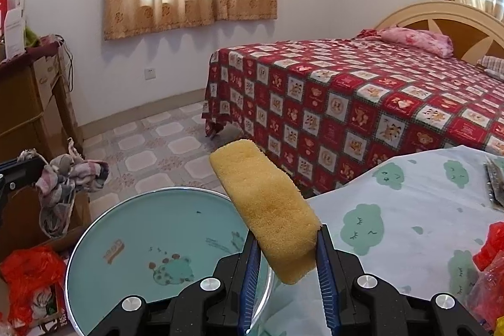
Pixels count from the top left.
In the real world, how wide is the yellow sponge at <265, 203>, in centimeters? About 3.0 centimeters, judging by the image.
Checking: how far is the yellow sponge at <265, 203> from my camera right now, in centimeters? 12.0 centimeters or so.
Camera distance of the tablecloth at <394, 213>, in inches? I'd estimate 10.6 inches.
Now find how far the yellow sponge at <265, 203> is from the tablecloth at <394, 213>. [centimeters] That's roughly 20.1 centimeters.
